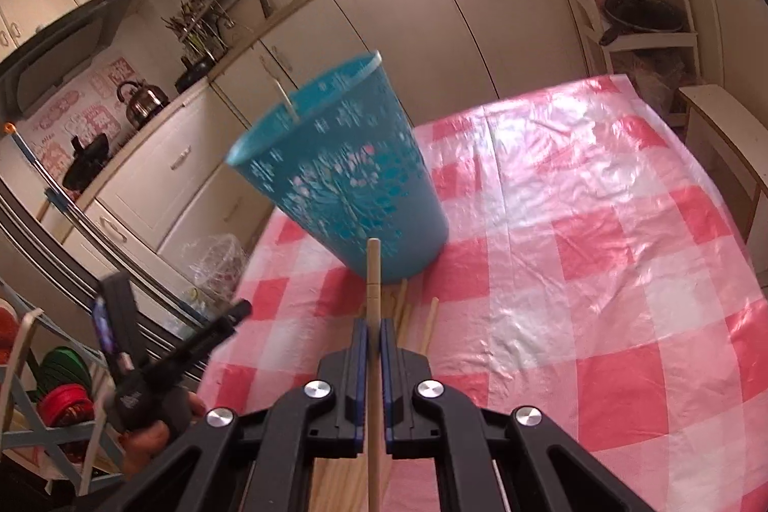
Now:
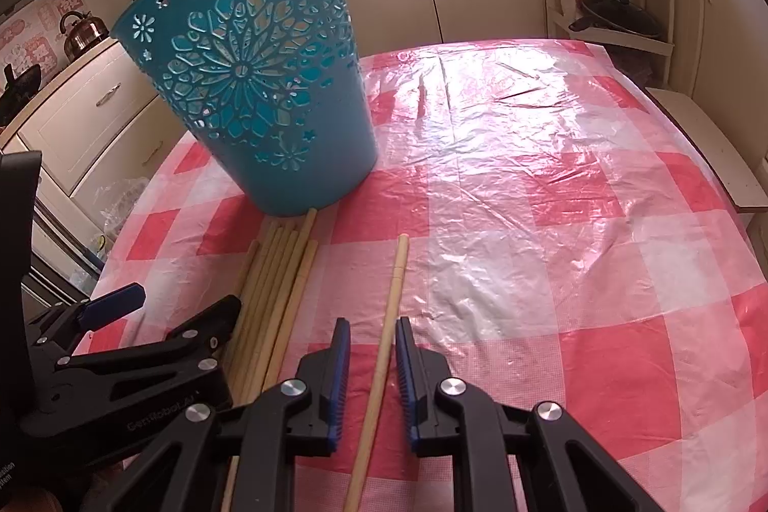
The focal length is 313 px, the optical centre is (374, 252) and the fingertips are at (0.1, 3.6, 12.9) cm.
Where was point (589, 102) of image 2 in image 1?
[613, 152]
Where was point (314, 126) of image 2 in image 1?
[400, 225]
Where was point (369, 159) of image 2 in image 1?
[443, 235]
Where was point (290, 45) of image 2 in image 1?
[375, 174]
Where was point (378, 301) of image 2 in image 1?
[457, 345]
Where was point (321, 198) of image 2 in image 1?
[409, 269]
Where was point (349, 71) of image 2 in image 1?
[420, 179]
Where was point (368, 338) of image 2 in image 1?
[450, 371]
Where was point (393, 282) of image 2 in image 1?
[466, 332]
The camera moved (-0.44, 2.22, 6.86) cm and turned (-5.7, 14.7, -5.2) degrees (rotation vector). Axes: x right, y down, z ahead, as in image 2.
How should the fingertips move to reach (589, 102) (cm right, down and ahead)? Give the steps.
Match in image 1: (613, 152)
Lens distortion: too large to triangulate
Depth ≈ 18.5 cm
Right of the camera ≈ 17.2 cm
Down from the camera ≈ -12.0 cm
Offset = (right, down, depth) - fingertips = (17.2, -12.0, 18.5) - (0.1, 3.6, 12.9) = (17.1, -15.6, 5.6) cm
Is that point where the fingertips would close? no
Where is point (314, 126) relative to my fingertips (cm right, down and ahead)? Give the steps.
Match in image 1: (400, 225)
Lens distortion: too large to triangulate
Depth ≈ 14.8 cm
Right of the camera ≈ -3.0 cm
Down from the camera ≈ -6.4 cm
Offset = (right, down, depth) - fingertips = (-3.0, -6.4, 14.8) - (0.1, 3.6, 12.9) = (-3.1, -10.0, 1.9) cm
Is that point where the fingertips would close? no
